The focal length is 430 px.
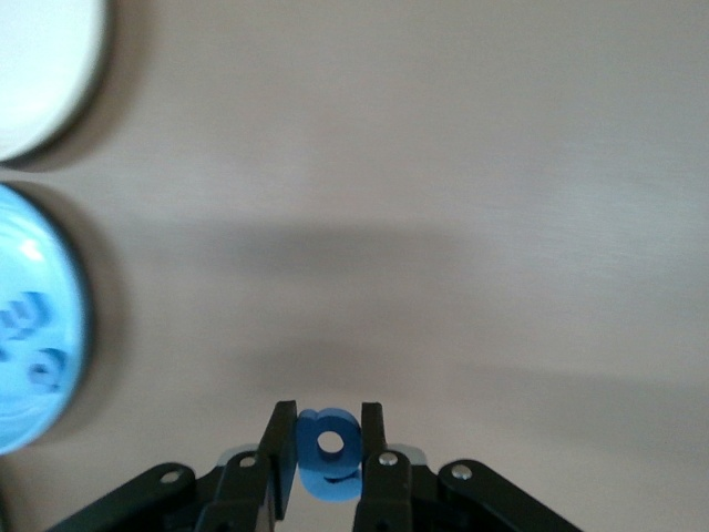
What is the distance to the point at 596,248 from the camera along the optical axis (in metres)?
0.228

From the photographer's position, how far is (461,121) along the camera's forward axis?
23.5 cm

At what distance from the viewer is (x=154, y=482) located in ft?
0.347

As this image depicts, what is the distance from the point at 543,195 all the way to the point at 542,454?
0.145m

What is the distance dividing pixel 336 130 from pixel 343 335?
0.121 metres

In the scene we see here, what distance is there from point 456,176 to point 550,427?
0.150m

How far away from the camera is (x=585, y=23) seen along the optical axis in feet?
0.724

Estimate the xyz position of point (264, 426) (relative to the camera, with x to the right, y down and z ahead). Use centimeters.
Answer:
(-5.9, 10.1, 27.2)

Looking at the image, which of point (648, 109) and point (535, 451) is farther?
point (535, 451)

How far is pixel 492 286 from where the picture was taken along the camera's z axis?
0.785ft

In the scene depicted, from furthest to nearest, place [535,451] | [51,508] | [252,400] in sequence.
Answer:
1. [51,508]
2. [252,400]
3. [535,451]

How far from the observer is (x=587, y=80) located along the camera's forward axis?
0.729 ft

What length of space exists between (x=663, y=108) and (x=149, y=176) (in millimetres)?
296

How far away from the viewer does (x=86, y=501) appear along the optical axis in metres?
0.301

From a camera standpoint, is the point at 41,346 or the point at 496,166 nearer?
the point at 496,166

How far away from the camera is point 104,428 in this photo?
0.295 meters

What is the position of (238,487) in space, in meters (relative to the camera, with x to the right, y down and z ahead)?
(-0.029, 0.054, 0.104)
